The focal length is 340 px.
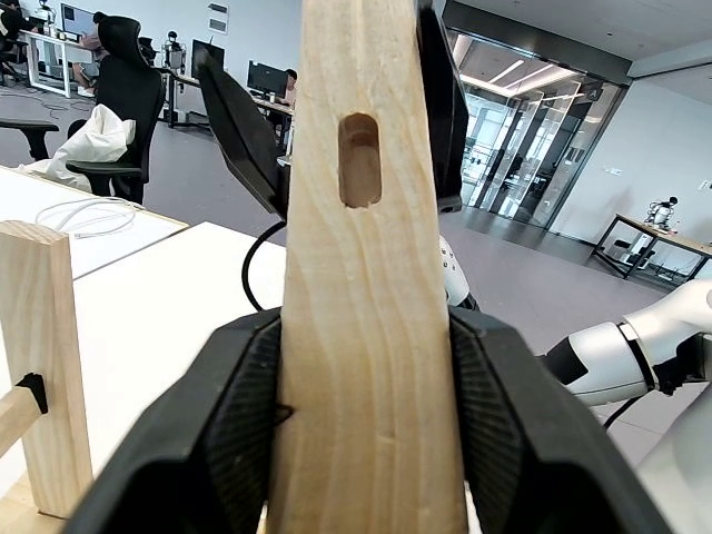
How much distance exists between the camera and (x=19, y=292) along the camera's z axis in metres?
0.184

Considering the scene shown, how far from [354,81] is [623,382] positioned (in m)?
0.339

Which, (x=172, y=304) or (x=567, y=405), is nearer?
(x=567, y=405)

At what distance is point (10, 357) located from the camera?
19.4cm

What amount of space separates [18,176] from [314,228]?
3.453 ft

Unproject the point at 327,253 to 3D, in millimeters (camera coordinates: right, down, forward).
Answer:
(-9, -10, 85)

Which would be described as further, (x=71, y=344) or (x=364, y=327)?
(x=71, y=344)

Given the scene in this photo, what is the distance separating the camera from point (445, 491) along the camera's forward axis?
0.227 ft

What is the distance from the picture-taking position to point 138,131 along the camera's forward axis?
1.352 metres

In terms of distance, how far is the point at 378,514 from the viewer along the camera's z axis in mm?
69

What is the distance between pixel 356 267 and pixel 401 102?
0.051 m

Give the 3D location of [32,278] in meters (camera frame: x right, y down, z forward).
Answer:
(-0.181, -0.007, 0.183)

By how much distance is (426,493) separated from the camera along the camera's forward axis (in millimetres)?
69

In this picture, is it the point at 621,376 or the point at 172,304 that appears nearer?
the point at 621,376

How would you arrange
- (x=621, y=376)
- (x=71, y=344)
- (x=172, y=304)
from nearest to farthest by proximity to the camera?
(x=71, y=344)
(x=621, y=376)
(x=172, y=304)

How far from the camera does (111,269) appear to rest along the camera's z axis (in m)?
0.568

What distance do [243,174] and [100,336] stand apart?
43.9 cm

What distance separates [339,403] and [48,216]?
33.62 inches

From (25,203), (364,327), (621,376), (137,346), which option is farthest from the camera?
(25,203)

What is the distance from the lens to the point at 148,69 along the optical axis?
1.333 metres

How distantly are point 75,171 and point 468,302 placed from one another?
4.775ft

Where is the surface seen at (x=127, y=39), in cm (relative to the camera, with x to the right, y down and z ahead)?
(-91.7, -98.3, 129.9)

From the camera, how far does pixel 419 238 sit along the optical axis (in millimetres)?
85
